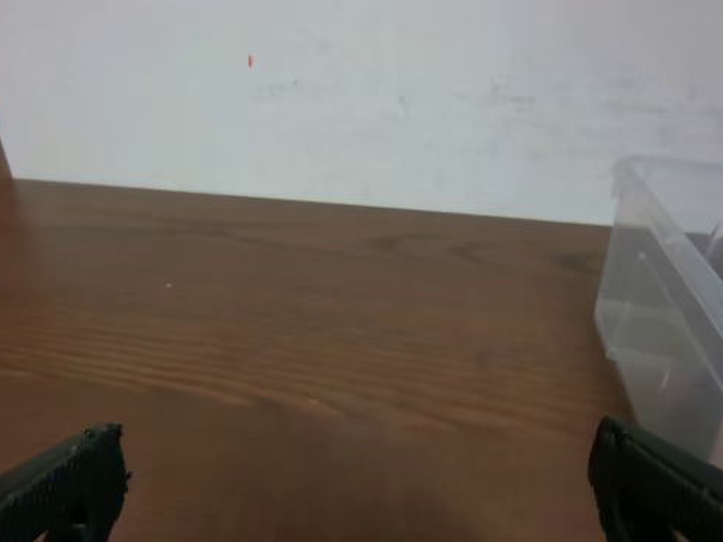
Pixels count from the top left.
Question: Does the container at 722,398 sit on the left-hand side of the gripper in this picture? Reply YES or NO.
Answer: NO

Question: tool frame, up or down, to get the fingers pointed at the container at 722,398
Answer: down

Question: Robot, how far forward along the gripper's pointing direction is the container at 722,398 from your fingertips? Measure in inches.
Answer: 3.6

